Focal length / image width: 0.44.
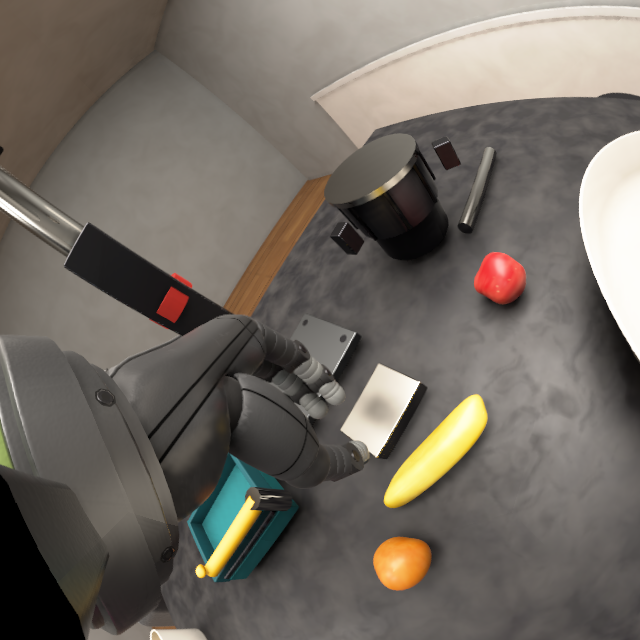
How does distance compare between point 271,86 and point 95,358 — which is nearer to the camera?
point 271,86

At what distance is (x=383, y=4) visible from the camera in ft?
3.037

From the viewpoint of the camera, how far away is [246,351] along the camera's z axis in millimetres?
94

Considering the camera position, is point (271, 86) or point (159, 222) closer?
point (271, 86)

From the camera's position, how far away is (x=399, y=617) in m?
0.161

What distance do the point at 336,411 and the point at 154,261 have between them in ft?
10.001

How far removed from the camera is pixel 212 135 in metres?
2.654

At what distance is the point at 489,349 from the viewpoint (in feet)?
0.836

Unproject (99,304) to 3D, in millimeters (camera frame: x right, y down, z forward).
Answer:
(-2351, -165, 2390)

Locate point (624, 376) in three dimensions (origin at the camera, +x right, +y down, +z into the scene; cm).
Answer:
(26.9, 5.0, 14.3)

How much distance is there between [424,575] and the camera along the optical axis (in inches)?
6.38

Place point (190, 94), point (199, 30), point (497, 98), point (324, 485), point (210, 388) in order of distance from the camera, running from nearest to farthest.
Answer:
point (210, 388)
point (324, 485)
point (497, 98)
point (199, 30)
point (190, 94)

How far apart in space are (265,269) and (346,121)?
172.5cm

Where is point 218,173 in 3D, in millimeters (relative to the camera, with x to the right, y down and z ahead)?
(-1175, -1696, 2843)

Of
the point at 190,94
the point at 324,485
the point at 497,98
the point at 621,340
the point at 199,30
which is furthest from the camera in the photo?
the point at 190,94

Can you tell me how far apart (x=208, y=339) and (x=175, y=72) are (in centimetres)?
389.5

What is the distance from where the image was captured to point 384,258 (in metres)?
0.423

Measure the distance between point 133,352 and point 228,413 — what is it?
11.156 feet

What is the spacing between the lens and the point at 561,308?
0.214 meters

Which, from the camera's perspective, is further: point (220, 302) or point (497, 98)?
point (220, 302)

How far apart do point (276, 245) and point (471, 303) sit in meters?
2.996

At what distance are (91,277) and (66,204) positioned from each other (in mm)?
3222

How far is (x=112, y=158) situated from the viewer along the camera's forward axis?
207.5cm
